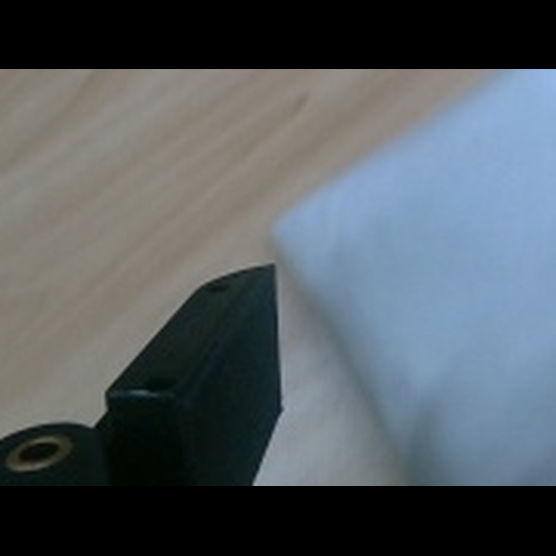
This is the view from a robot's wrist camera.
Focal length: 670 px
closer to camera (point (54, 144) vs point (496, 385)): point (496, 385)
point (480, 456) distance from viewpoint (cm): 13.8
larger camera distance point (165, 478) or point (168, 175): point (168, 175)
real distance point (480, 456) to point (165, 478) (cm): 8.7
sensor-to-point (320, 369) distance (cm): 16.5
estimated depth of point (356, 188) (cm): 18.2
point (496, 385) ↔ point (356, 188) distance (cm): 6.8
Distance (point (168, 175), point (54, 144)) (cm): 4.3
